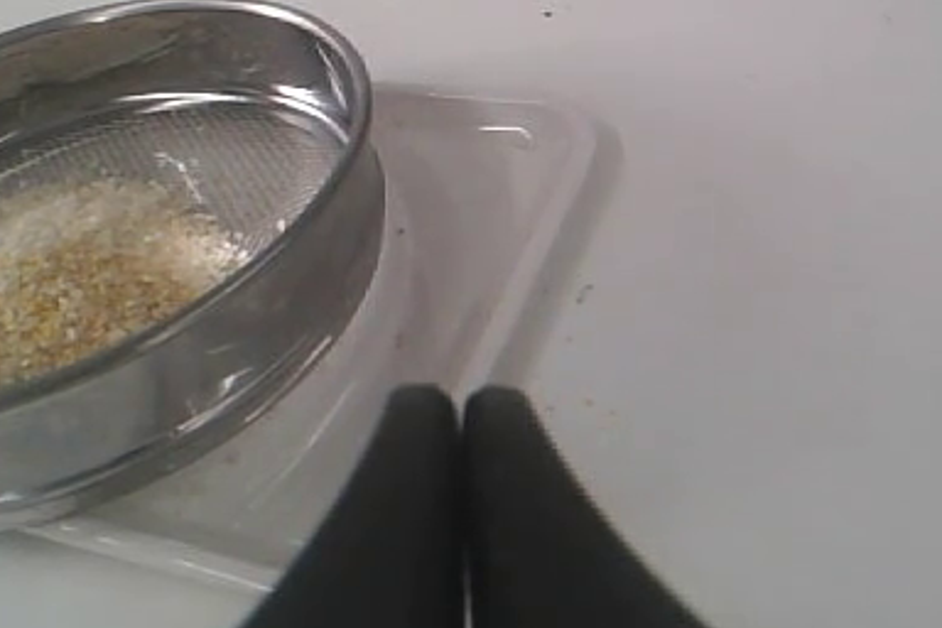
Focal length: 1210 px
1. Imagine someone sliding the white tray seen at (484, 175) over to the sieve. Right or left, in the image?
A. left
B. right
A. left
2. Would the fingertips overshoot the level of the white tray seen at (484, 175) were the gripper moved 0.5 m forward along its axis?
A. Yes
B. No
A. Yes
